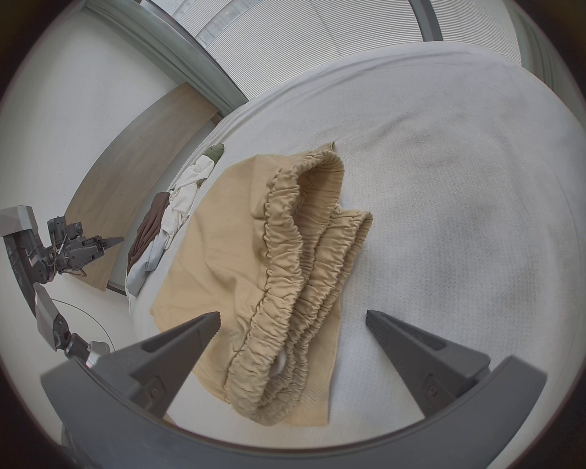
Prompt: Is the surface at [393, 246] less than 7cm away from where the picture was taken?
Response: No

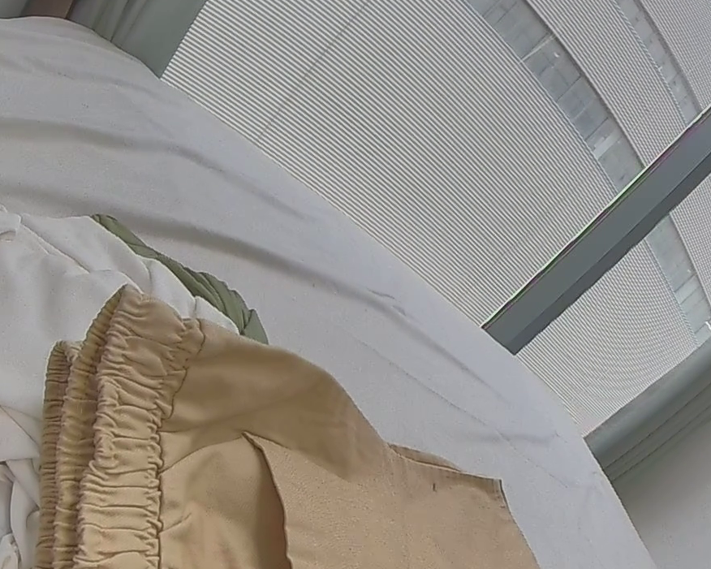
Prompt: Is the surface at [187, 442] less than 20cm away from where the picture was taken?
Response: Yes

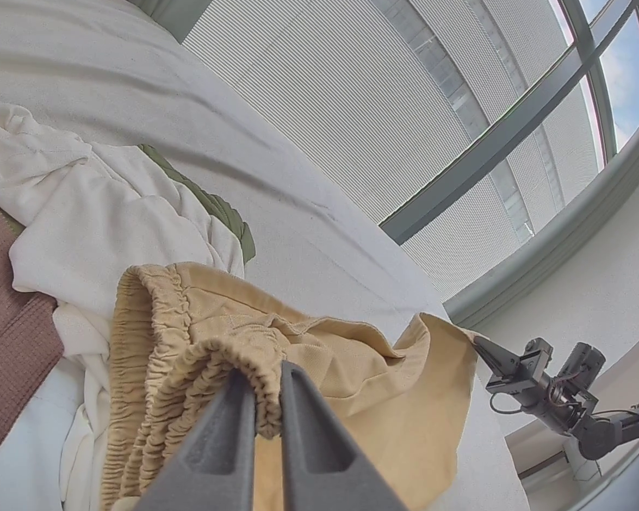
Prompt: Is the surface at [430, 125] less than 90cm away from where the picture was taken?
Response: No

